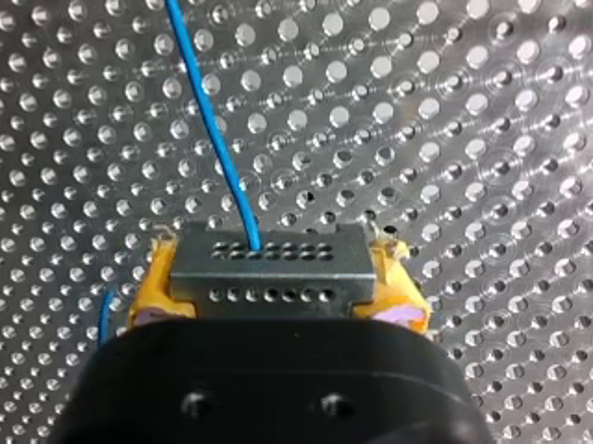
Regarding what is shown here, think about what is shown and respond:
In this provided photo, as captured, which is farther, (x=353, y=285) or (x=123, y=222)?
(x=123, y=222)

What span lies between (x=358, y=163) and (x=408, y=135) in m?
0.026

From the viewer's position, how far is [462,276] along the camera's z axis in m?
0.279

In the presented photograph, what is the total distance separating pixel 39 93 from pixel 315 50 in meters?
0.144

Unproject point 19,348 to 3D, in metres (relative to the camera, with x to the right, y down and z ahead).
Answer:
(-0.176, 0.081, 0.347)

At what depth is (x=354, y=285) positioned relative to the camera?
11.5 cm

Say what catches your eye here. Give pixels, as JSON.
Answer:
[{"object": "blue cable", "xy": [215, 139]}, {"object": "grey connector", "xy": [269, 272]}]

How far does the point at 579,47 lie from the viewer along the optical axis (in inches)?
9.29

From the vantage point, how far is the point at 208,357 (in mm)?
81

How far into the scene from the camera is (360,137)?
0.864ft

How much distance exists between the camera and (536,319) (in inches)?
11.13

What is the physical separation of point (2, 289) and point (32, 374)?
0.061 m

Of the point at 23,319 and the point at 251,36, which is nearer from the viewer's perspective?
the point at 251,36

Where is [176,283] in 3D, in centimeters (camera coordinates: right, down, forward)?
(-2.5, 1.3, 11.5)

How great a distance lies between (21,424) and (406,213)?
29.6 cm

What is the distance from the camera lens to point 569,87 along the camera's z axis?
24.2cm

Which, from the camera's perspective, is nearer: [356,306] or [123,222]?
[356,306]

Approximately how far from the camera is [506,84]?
0.245m
